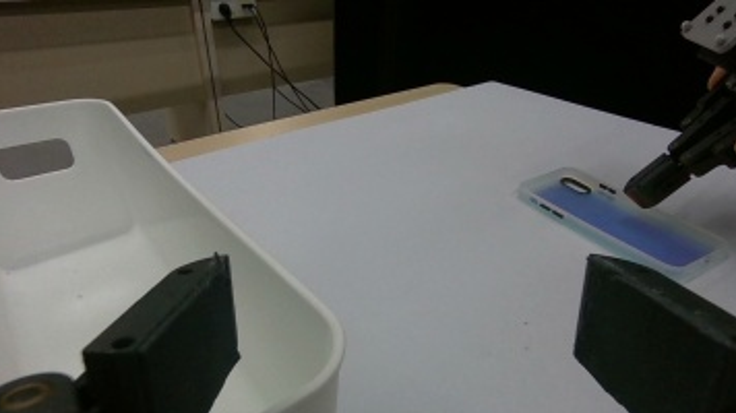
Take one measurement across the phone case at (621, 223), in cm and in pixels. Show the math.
Actual size ≈ 15.8 cm
Opposite edges: (530, 179), (710, 266)
Size in the image = √((710 − 530)² + (266 − 179)²) = 200 px
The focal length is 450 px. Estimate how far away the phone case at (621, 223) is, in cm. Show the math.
Depth = focal length × actual size ÷ size in the image = 450 × 15.8 ÷ 200 = 35.5 cm
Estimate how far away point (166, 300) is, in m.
0.077
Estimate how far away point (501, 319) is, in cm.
27.1
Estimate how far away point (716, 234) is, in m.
0.362
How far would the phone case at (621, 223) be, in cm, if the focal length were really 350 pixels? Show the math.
Depth = focal length × actual size ÷ size in the image = 350 × 15.8 ÷ 200 = 27.6 cm
